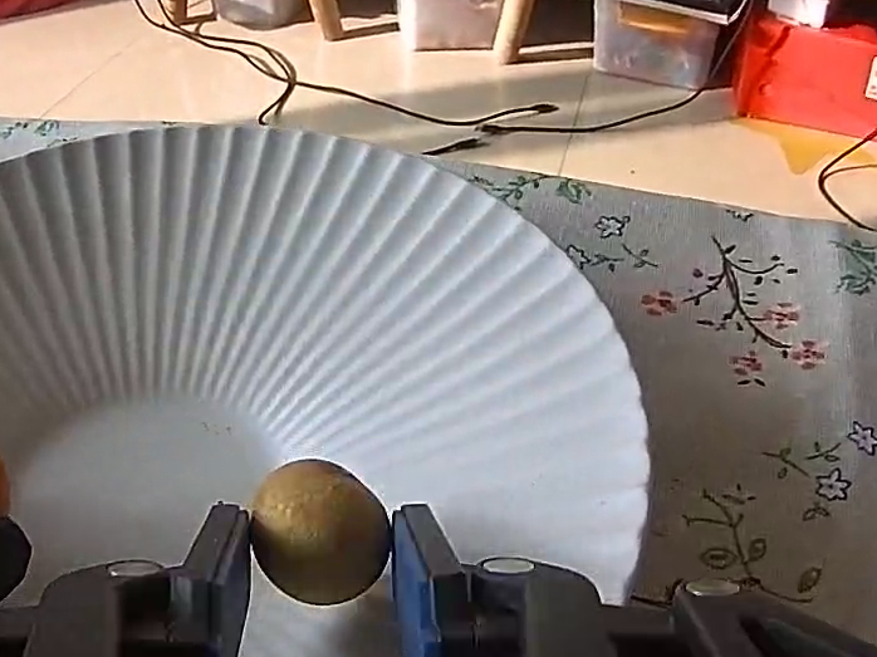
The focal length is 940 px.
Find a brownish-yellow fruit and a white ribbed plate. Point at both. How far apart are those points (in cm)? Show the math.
Brownish-yellow fruit: pixel (314, 524), depth ≈ 14.0 cm
White ribbed plate: pixel (161, 314), depth ≈ 23.6 cm
Difference across the image ≈ 5.0 cm
Depth difference = 23.6 − 14.0 = 9.6 cm
Total distance = √(difference across the image² + depth difference²) = √(5.0² + 9.6²) = 10.8 cm
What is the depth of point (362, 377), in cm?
21.3
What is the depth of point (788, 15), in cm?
88.1
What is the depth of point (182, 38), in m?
1.163
